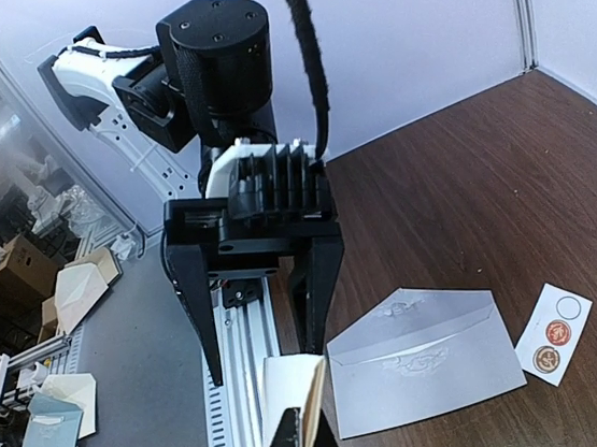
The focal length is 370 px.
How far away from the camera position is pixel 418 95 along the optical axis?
713 mm

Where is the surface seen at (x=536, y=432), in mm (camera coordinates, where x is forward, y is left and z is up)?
(279, -247, -215)

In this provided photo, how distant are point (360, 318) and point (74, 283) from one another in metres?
0.707

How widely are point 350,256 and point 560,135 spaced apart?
43.0cm

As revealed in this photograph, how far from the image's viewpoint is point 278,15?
0.560m

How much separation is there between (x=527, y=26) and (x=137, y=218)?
98.8 cm

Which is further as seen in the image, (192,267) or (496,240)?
(496,240)

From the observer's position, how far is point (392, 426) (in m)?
0.353

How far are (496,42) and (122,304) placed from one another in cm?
99.0

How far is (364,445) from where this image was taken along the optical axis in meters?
0.352

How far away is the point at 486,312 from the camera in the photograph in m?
0.390

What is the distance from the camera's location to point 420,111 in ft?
2.419

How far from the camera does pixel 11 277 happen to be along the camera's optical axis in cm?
216.9

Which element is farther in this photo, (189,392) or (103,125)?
(189,392)

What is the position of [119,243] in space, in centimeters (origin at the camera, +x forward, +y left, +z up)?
(78.0, 41.5, -4.5)

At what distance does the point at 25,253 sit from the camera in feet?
7.808

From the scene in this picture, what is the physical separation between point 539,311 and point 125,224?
80.1cm

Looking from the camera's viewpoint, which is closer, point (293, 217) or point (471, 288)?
point (293, 217)

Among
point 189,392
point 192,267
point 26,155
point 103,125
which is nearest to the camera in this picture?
point 192,267

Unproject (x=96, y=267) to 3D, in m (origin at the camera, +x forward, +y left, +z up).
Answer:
(0.793, 0.493, -0.105)

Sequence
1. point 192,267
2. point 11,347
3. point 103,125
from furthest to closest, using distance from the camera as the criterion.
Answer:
point 11,347, point 103,125, point 192,267

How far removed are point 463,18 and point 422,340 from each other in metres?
0.629

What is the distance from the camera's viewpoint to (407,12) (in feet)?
1.954
